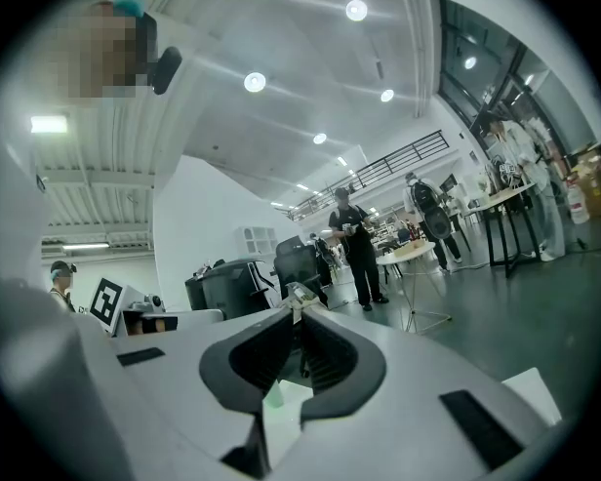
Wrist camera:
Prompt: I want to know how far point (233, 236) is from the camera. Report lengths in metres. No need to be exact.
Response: approximately 2.7 m

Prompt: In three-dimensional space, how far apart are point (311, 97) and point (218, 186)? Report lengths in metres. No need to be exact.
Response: approximately 3.9 m

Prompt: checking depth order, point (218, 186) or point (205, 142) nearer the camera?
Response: point (218, 186)

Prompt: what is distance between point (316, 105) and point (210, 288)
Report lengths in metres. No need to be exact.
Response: approximately 5.6 m

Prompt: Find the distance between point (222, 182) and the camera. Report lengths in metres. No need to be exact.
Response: approximately 3.0 m

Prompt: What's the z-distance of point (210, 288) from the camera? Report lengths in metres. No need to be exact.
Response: approximately 1.3 m

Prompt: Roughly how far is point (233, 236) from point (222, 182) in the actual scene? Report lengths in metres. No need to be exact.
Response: approximately 1.4 m

